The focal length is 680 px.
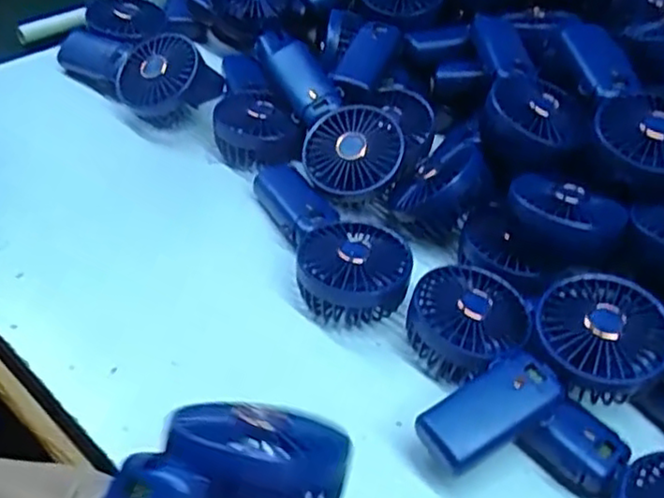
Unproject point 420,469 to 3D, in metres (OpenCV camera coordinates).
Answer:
(0.057, 0.142, 0.439)

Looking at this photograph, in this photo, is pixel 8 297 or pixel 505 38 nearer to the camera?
pixel 8 297

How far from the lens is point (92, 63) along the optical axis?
2.379 feet

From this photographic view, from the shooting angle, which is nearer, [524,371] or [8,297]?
[524,371]

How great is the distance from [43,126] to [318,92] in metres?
0.28

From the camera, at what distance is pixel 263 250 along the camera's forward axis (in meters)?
0.58

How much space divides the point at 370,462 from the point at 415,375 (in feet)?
0.26

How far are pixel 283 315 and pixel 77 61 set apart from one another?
0.41 metres

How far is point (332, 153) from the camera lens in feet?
1.96

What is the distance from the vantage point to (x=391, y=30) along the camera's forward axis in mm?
685

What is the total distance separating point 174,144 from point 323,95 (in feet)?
0.52

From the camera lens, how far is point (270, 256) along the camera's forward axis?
0.57 meters

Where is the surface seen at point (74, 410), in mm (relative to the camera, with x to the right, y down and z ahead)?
(-167, 105, 443)

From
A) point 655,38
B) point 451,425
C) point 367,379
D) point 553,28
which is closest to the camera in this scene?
point 451,425

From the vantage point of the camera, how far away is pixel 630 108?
522 mm

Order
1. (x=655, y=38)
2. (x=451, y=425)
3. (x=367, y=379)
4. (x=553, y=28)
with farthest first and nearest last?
(x=553, y=28) → (x=655, y=38) → (x=367, y=379) → (x=451, y=425)

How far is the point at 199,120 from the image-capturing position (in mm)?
700

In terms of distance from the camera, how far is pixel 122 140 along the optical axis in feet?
2.18

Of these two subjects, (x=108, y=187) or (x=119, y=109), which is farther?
(x=119, y=109)

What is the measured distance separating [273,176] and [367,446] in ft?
0.87

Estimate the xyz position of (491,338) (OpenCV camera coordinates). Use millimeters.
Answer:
(112, 63, 477)

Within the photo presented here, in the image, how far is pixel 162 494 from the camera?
265 millimetres

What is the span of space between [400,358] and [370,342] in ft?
0.09
